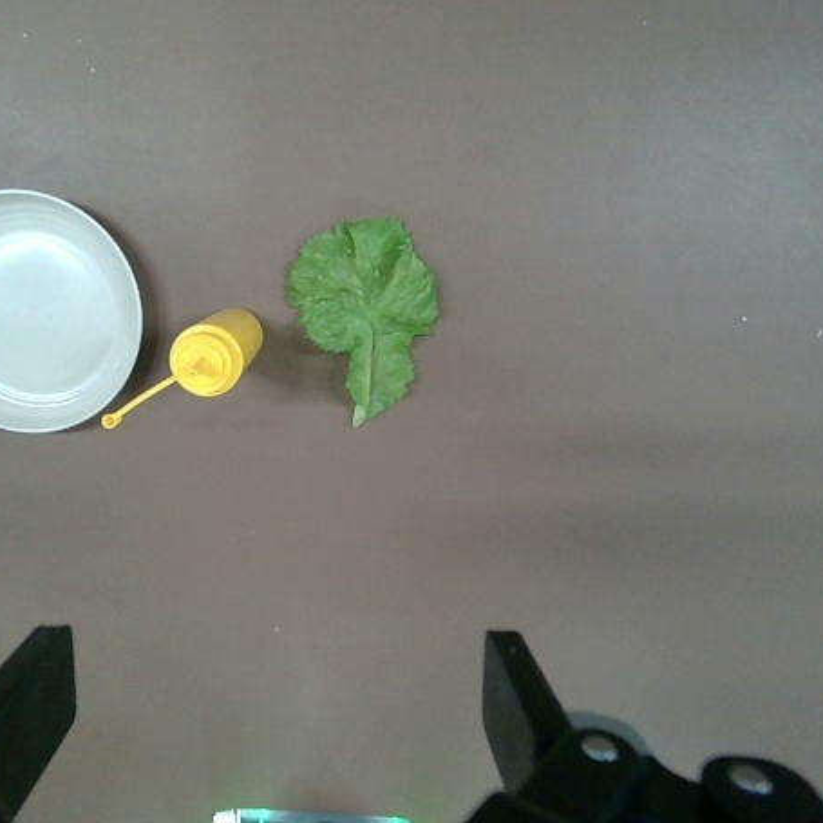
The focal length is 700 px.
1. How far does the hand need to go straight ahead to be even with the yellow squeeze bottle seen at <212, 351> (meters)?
0.283 m
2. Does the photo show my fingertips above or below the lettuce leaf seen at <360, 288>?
below
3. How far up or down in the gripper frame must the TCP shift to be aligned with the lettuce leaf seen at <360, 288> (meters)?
up by 0.096 m
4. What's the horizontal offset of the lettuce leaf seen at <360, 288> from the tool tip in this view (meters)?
right by 0.038 m
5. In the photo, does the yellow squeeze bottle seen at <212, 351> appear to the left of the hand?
yes
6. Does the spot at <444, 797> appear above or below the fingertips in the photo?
below
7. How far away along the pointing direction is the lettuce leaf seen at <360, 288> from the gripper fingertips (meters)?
0.415 m
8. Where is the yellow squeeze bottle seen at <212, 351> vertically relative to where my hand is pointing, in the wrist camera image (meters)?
up by 0.053 m
